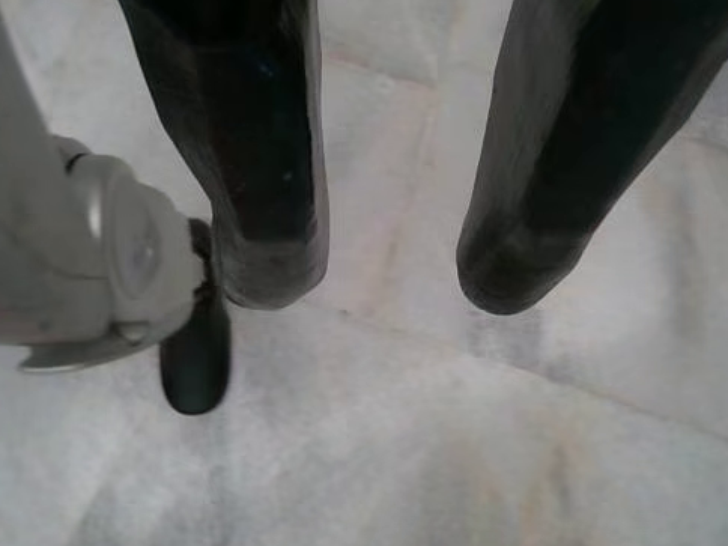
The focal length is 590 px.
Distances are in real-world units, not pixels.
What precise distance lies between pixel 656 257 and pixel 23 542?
2.322 ft

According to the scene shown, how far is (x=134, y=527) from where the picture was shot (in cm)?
55.0

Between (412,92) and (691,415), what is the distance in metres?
0.456

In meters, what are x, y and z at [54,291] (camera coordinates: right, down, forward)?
(-0.104, 0.006, 0.194)

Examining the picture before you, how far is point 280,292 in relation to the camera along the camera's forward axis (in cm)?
9.0

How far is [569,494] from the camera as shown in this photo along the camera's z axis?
600mm

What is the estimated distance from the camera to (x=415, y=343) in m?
0.608

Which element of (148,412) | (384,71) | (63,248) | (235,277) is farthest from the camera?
(384,71)

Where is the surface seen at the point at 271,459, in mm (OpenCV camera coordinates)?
(-91, 184, 574)

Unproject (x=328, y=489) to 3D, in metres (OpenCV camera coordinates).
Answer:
(-0.035, 0.214, 0.575)

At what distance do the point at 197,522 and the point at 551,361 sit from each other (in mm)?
391

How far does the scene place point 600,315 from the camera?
2.083ft

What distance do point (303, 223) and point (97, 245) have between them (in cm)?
17.1

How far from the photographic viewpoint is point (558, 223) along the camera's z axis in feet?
0.238

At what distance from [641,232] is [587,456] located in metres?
0.250

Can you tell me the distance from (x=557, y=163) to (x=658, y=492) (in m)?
0.659

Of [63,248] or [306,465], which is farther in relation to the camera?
[306,465]

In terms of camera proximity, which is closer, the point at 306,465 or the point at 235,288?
the point at 235,288

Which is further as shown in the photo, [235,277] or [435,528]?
[435,528]

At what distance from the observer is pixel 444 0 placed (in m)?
0.675

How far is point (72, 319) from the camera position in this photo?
0.213 m

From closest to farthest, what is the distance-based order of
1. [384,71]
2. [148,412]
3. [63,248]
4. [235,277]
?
[235,277]
[63,248]
[148,412]
[384,71]

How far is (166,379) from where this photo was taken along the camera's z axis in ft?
1.845
